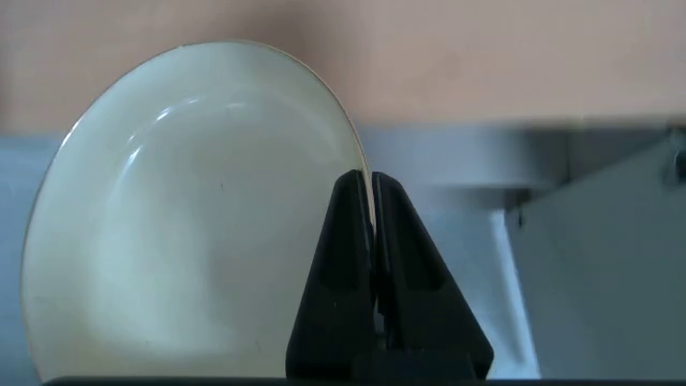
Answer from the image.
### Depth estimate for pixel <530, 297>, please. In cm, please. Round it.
69

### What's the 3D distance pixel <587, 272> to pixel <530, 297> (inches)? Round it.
10

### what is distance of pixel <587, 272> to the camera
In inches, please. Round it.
18

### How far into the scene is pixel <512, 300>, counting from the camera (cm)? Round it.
85

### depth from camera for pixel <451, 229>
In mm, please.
879

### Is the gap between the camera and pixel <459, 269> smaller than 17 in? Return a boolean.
False

